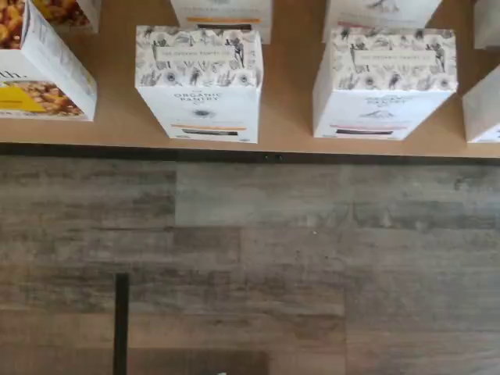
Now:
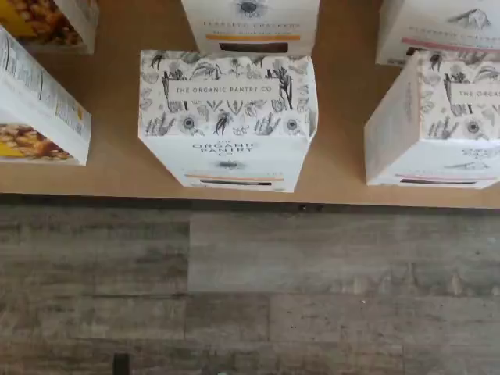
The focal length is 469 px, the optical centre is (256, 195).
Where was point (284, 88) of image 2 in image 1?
[238, 52]
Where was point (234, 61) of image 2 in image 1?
[203, 33]
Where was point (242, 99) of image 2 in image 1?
[209, 60]
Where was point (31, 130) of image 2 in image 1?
[54, 86]
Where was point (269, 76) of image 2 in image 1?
[227, 43]
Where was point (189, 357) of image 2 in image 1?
[176, 276]
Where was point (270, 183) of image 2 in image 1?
[236, 133]
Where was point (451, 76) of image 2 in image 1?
[355, 45]
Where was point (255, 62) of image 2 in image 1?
[217, 34]
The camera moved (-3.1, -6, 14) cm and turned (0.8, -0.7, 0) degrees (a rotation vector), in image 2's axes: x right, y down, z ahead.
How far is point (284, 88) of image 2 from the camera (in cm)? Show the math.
Match in image 1: (238, 52)
Lens distortion: small
Corrected for the turn = (238, 52) rotated by (-0.8, 0.7, 0) degrees = (244, 59)
Shift in x = 244 − 284 = -40 px
Pixels from centre = 244 − 256 = -12 px
Depth = (focal length × move right − pixels from centre × move ahead) ÷ shift = (469 × (-3.1) − (-12) × 14) ÷ (-40) = (-1453.9 − (-168)) ÷ (-40) = -1285.9 ÷ (-40) = 32.1 cm
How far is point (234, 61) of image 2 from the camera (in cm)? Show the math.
Match in image 1: (203, 33)
Lens distortion: small
Corrected for the turn = (203, 33) rotated by (-0.8, 0.7, 0) degrees = (209, 41)
Shift in x = 209 − 234 = -25 px
Pixels from centre = 209 − 256 = -47 px
Depth = (focal length × move right − pixels from centre × move ahead) ÷ shift = (469 × (-3.1) − (-47) × 14) ÷ (-25) = (-1453.9 − (-658)) ÷ (-25) = -795.9 ÷ (-25) = 31.8 cm
